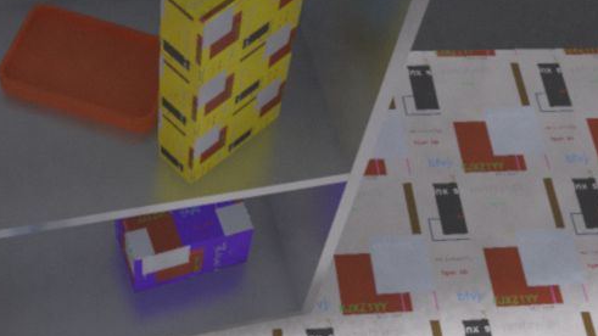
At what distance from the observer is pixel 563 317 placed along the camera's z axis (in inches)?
39.36

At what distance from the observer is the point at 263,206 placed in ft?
3.302

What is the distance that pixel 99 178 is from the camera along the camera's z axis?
2.283ft

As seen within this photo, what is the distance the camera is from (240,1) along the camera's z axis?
567mm

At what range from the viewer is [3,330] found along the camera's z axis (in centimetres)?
89.6

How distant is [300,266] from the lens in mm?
927

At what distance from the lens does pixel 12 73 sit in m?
0.730

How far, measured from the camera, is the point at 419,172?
1070 mm

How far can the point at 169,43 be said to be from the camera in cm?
59.5
